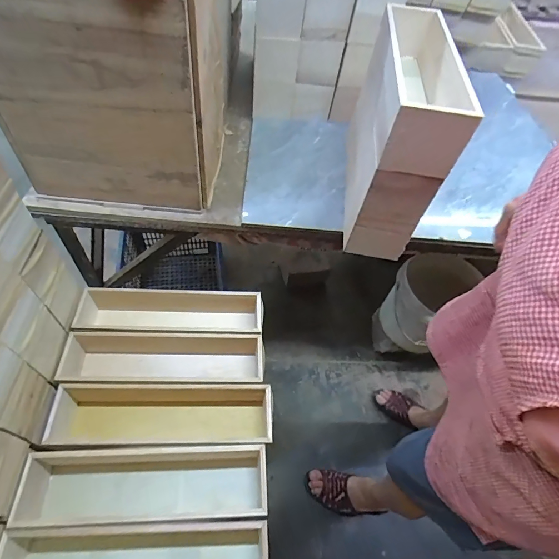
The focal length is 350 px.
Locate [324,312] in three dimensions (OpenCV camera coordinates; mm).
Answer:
(165, 122, 1345)

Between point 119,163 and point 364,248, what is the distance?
0.464 meters

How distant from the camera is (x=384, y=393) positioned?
1205mm

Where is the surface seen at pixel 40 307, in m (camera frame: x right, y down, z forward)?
(-0.413, 0.048, 0.578)

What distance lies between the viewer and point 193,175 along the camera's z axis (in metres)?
0.618

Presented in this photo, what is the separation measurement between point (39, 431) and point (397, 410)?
971 mm

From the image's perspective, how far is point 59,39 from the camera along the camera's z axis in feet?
1.412

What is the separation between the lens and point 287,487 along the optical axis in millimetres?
1020

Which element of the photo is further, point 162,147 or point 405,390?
point 405,390

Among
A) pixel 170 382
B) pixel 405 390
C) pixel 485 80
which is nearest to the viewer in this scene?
pixel 170 382

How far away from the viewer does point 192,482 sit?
2.060 feet

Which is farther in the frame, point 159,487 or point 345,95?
point 345,95

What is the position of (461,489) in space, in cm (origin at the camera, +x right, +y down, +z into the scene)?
(25.2, 29.3, 51.7)

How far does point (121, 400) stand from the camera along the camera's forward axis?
677 mm

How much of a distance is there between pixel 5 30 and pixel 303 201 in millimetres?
530

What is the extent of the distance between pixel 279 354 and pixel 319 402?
204mm

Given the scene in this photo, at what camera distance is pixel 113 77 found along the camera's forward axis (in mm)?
478

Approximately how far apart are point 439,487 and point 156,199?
0.689 metres

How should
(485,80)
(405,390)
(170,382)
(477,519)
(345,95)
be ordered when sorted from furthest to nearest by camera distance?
(405,390) > (485,80) > (345,95) > (170,382) > (477,519)

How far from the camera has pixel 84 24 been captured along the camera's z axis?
42.0 cm

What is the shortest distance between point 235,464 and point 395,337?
68.7 cm

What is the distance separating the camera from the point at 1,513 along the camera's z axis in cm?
47.6
